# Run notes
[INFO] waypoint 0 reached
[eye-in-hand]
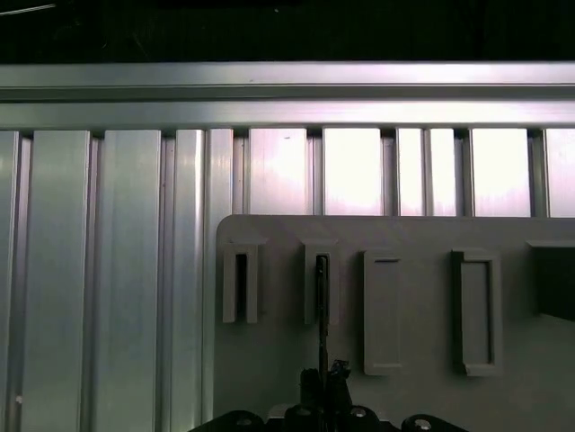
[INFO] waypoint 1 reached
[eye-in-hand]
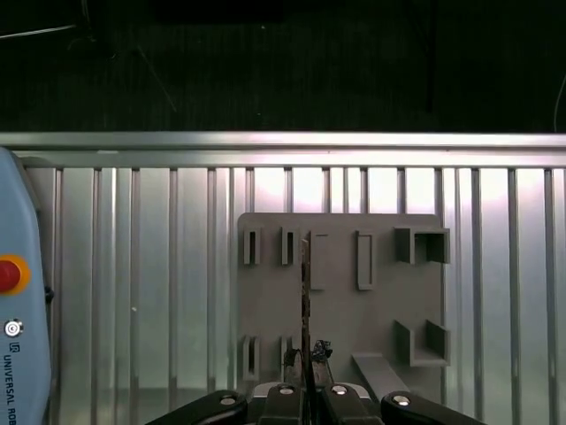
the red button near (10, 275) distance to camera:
12.0 inches
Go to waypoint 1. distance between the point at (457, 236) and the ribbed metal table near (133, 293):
13.4 inches
